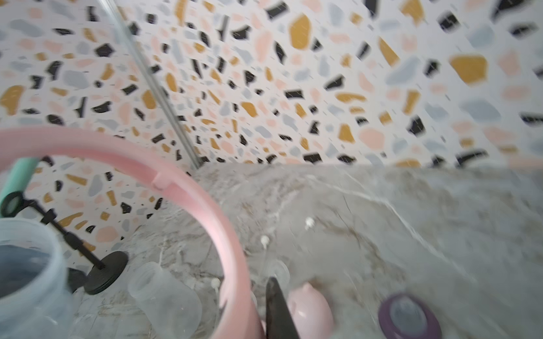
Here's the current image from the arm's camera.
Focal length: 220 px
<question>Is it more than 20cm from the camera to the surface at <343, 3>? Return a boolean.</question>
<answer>True</answer>
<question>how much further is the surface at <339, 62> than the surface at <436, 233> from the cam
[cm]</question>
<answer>Subtracting the depth of the surface at <436, 233> from that of the surface at <339, 62> gives 10.1cm.</answer>
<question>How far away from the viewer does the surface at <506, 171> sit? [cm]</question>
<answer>The camera is separated from the surface at <506, 171> by 44.6cm.</answer>
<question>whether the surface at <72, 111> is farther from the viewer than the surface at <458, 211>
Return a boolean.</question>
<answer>True</answer>
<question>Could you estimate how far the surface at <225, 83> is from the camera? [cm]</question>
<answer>The scene depth at the surface at <225, 83> is 67.2cm.</answer>
